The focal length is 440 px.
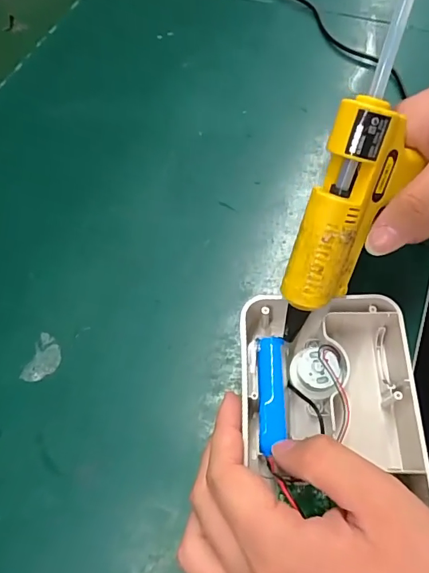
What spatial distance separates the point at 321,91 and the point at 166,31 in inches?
7.25

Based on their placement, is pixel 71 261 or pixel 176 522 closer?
pixel 176 522

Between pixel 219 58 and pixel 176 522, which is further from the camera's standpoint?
pixel 219 58

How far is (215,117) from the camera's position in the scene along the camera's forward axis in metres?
0.406

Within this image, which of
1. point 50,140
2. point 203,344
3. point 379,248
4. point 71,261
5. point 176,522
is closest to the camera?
point 379,248

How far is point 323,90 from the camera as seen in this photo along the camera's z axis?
41.5cm

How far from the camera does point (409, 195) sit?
227 millimetres

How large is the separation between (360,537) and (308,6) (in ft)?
1.626

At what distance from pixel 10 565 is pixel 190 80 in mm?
419

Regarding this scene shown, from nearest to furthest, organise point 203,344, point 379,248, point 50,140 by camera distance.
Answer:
1. point 379,248
2. point 203,344
3. point 50,140

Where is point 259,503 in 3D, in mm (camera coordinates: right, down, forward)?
(21, 98, 205)

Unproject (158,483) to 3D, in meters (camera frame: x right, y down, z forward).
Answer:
(-0.034, 0.119, 0.276)

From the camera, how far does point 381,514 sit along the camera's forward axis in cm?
19.4

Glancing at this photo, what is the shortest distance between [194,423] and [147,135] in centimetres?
26.0

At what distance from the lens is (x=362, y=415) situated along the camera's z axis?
284 mm

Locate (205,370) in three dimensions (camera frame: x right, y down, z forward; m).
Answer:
(-0.006, 0.057, 0.305)

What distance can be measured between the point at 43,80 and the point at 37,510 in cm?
39.1

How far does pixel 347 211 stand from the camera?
224 millimetres

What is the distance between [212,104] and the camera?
0.415 m

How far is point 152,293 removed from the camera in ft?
1.079

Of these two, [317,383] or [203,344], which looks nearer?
[317,383]

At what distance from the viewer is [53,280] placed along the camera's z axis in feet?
1.126

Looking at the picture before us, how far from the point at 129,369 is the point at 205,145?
0.210m
